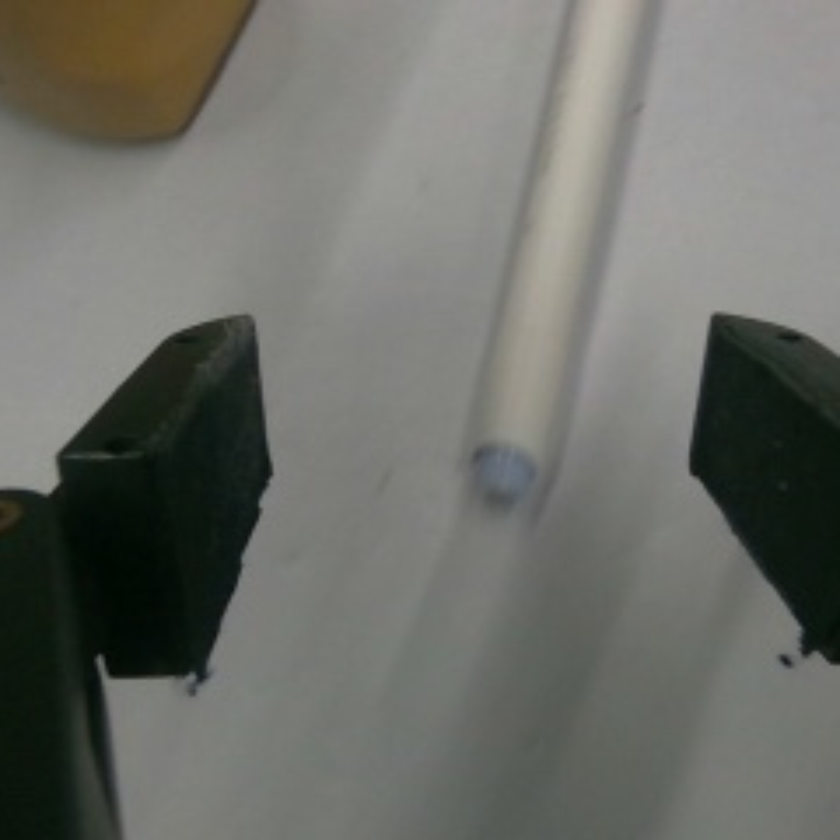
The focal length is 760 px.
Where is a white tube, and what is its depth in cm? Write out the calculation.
Position in the image: (526, 386)
Edges: (520, 240), (589, 254)
Size in the image = √((589 - 520)² + (254 - 240)²) = 70 px
Physical size ≈ 1.4 cm
Depth = focal length × physical size / size in the image = 760 × 1.4 / 70 = 15.2 cm
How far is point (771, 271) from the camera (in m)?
0.142
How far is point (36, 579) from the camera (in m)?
0.065
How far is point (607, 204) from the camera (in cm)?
14.9
